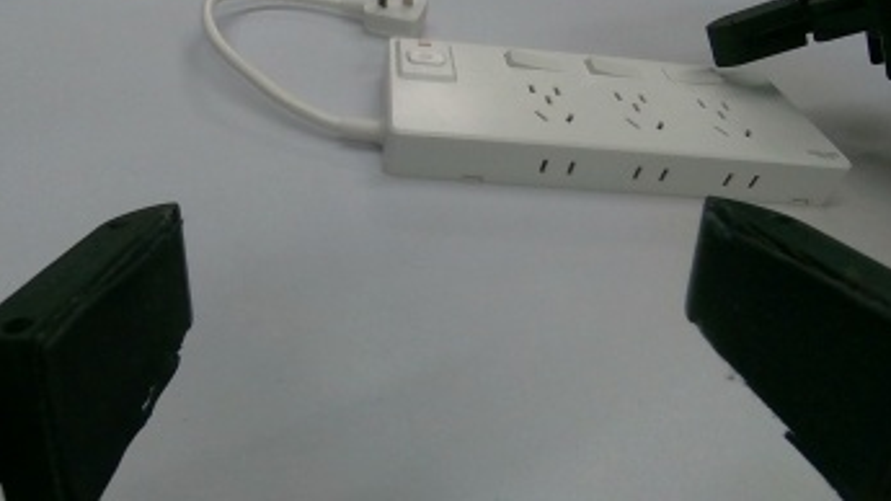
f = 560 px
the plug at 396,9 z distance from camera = 13.4in
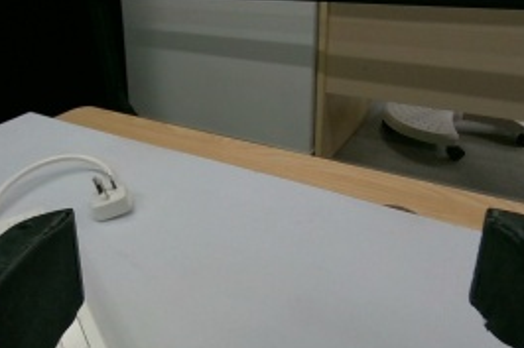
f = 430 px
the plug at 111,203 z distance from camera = 15.5in
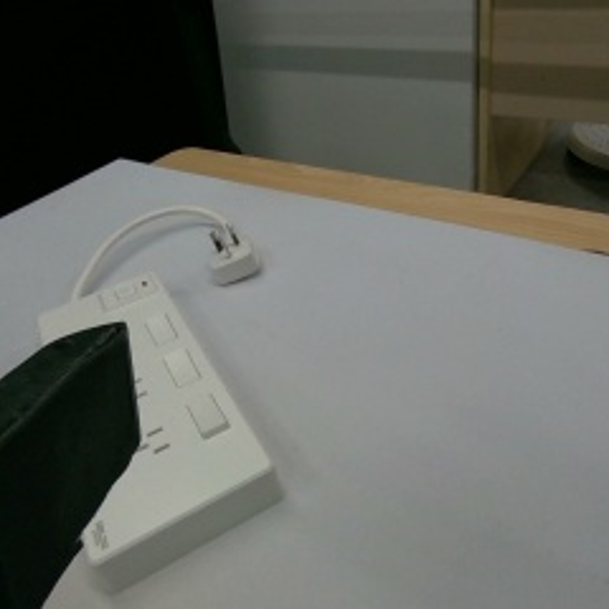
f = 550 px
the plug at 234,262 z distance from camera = 16.2in
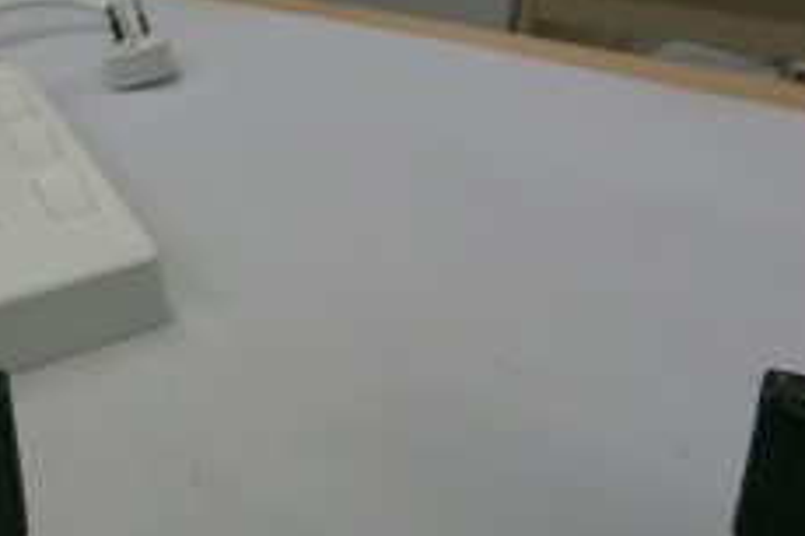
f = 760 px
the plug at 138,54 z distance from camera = 14.5in
